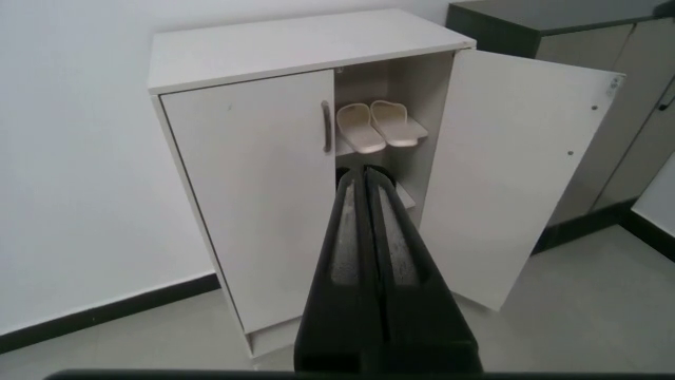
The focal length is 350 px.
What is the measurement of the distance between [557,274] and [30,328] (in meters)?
1.613

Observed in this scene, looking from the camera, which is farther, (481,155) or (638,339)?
(638,339)

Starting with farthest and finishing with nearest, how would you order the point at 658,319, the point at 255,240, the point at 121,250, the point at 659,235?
1. the point at 659,235
2. the point at 658,319
3. the point at 121,250
4. the point at 255,240

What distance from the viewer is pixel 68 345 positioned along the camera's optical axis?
0.967 meters

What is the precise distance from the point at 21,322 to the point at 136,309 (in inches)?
10.57

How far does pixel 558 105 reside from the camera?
0.546 m

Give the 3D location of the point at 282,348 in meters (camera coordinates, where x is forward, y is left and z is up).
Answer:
(0.961, 0.149, -0.423)

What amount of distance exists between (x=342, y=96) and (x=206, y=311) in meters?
0.744

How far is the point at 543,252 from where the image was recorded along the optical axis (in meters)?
1.240

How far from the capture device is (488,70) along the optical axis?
0.570 metres

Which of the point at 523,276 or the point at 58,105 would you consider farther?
the point at 523,276

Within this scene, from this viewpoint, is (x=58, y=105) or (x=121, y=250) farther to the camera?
(x=121, y=250)

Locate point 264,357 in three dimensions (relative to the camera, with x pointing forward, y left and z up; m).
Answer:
(0.948, 0.197, -0.441)

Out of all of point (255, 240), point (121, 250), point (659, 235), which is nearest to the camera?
point (255, 240)

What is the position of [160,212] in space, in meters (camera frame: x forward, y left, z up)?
(0.872, 0.441, -0.042)

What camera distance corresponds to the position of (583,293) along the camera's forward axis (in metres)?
1.146

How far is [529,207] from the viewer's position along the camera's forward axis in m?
0.670

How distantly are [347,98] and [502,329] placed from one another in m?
0.816

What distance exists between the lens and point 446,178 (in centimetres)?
73.4

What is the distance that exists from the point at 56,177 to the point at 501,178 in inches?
35.98

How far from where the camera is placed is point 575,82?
0.516m

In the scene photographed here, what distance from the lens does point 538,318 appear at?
1.075 meters

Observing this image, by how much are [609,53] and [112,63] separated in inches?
38.70
